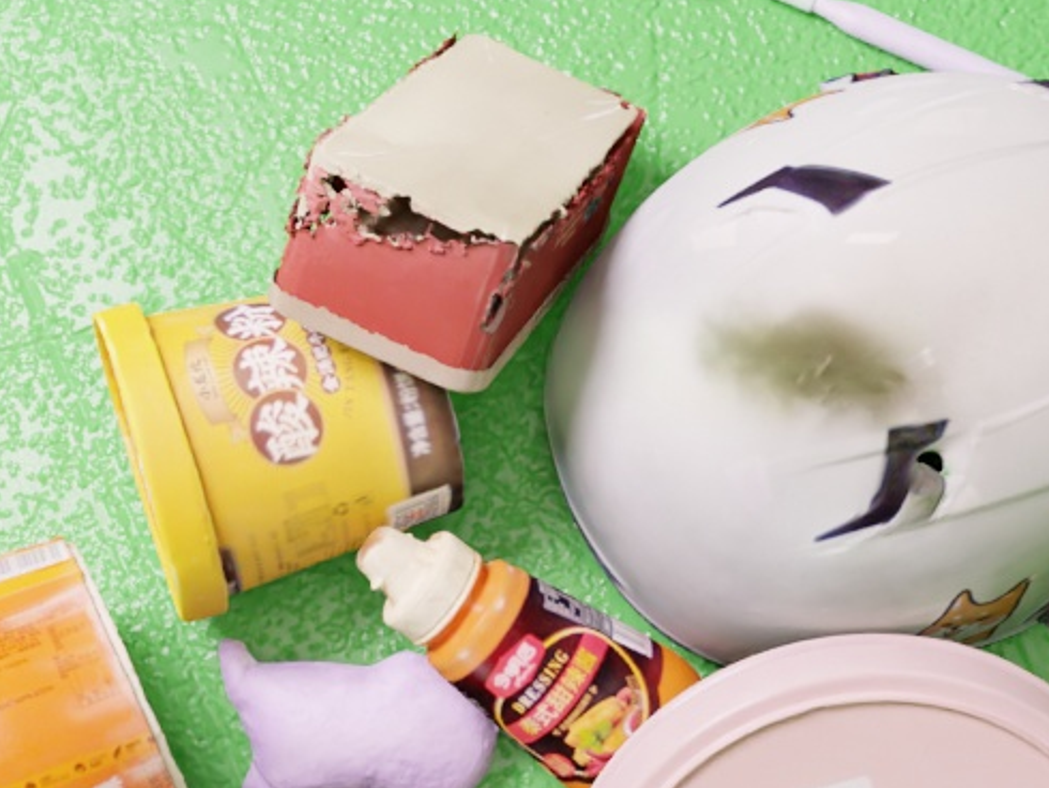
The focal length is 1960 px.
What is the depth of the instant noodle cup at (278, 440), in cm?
73.4
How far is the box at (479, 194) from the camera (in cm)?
70.8
